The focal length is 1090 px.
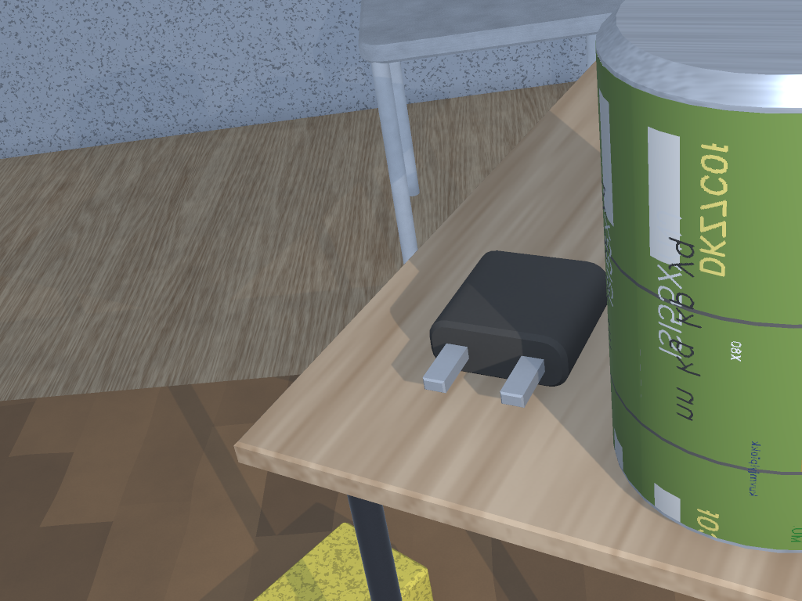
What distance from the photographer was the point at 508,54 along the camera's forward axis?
8.361ft

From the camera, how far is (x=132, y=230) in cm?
226.3

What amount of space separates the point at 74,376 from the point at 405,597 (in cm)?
144.3

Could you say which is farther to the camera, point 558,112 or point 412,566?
point 412,566

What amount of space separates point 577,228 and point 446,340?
0.085 m

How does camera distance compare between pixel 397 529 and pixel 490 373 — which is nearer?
pixel 490 373

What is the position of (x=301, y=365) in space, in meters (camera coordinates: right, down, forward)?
(-0.163, 0.105, 1.778)

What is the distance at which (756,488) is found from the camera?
223 mm

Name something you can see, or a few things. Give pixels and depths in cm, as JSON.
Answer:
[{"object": "plug", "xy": [518, 322], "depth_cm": 29.2}]

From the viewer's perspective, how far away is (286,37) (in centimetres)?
252.3

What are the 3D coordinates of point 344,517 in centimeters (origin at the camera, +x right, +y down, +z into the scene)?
(-3.1, 12.0, 60.1)

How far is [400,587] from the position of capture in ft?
1.674

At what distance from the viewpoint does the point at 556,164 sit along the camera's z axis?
1.321 feet

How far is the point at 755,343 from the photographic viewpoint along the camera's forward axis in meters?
0.203

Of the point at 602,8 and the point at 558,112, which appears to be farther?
the point at 602,8

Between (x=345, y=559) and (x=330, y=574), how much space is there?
1.1 centimetres

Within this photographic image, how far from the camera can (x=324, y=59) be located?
2.551 meters

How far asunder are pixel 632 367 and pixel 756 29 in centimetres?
7.4
